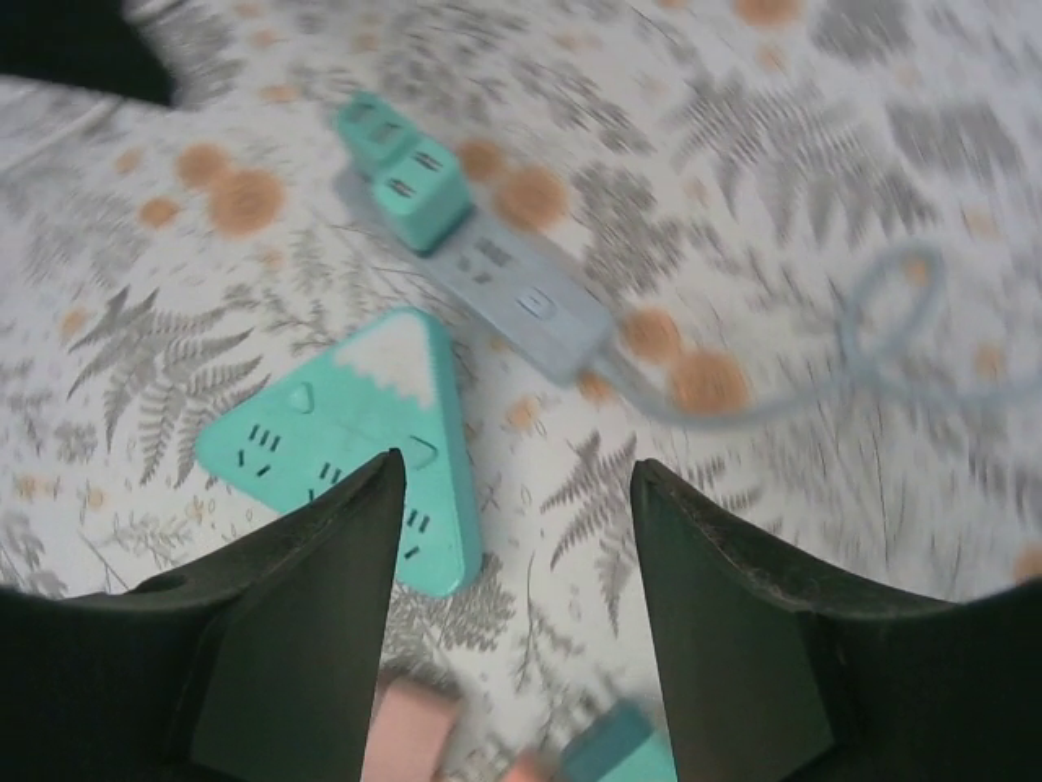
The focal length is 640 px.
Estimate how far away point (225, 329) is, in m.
0.36
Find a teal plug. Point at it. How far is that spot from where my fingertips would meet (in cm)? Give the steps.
Where the fingertips would meet: pixel (516, 470), depth ≈ 14.9 cm
Teal plug: pixel (420, 194), depth ≈ 29.3 cm
Ahead = object depth − fingertip depth = 29.3 − 14.9 = 14.4 cm
Right of the fingertips ≈ -4.6 cm
Down from the fingertips ≈ -10.8 cm
Total distance = √(ahead² + right² + down²) = √(14.4² + (-4.6)² + (-10.8)²) = 18.6 cm
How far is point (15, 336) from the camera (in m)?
0.38
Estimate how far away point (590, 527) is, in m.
0.32
